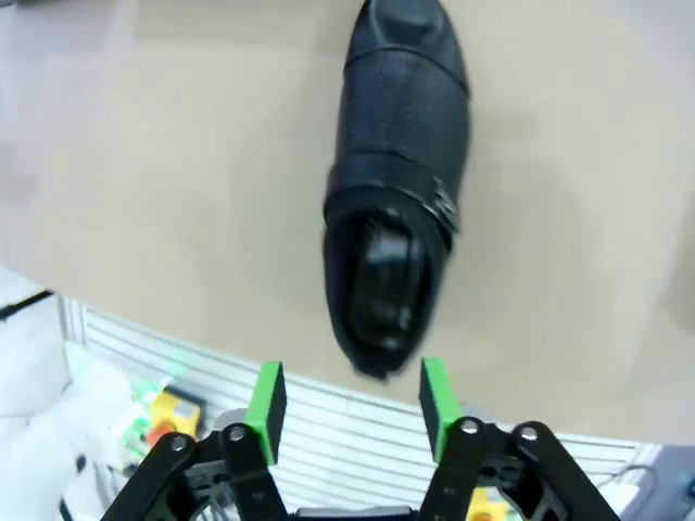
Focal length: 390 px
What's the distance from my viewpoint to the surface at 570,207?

26.8 centimeters

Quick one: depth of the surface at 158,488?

7.9 centimeters

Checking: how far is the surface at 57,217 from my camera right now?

36.5 centimeters

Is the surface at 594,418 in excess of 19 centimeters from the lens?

Yes

